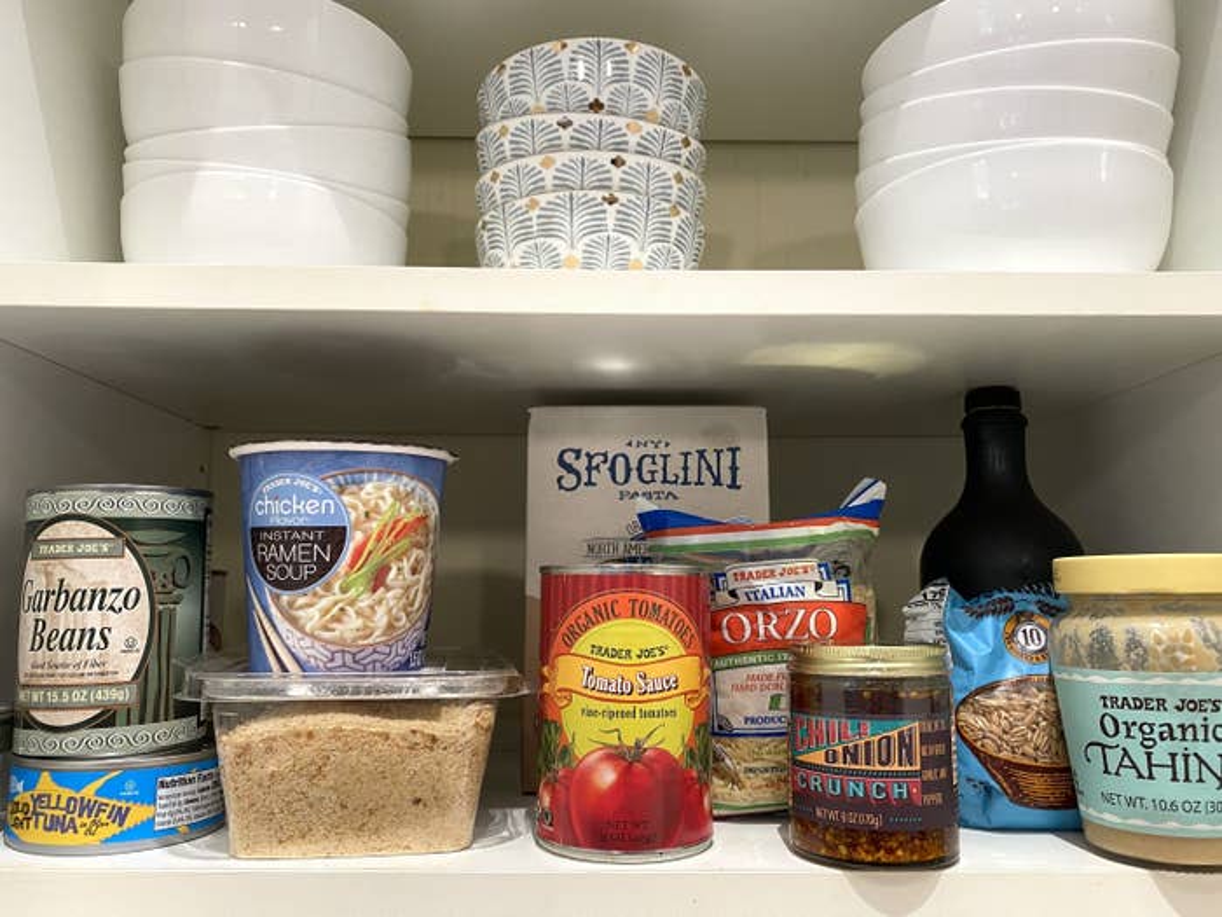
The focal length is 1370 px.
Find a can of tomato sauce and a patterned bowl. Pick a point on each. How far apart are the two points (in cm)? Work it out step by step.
Can of tomato sauce: pixel (625, 711), depth ~ 56.4 cm
Patterned bowl: pixel (596, 82), depth ~ 62.3 cm
Gap across the image ~ 27.5 cm
Depth gap = 62.3 - 56.4 = 5.9 cm
Total distance = sqrt(gap across the image**2 + depth gap**2) = sqrt(27.5**2 + 5.9**2) = 28.1 cm
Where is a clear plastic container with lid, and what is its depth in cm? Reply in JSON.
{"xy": [355, 757], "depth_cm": 56.2}
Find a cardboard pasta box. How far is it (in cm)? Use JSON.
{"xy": [613, 481], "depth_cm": 69.7}
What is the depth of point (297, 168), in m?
0.614
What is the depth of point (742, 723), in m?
0.628
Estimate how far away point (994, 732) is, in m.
0.606
